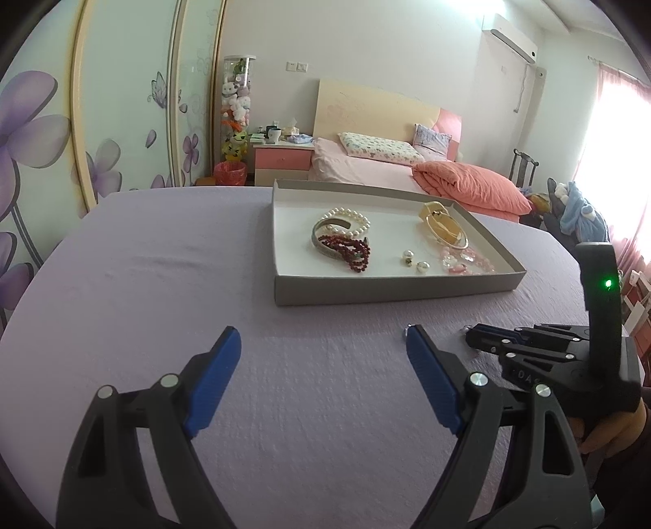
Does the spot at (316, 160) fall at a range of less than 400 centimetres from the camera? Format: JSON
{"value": true}
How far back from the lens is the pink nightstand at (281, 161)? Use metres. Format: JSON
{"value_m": 1.797}
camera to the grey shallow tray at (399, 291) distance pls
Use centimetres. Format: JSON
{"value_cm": 22.3}
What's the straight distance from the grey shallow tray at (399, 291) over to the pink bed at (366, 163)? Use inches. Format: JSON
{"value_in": 63.5}
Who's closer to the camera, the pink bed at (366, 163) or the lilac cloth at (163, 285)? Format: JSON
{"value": "lilac cloth"}
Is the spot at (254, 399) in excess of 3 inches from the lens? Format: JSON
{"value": true}
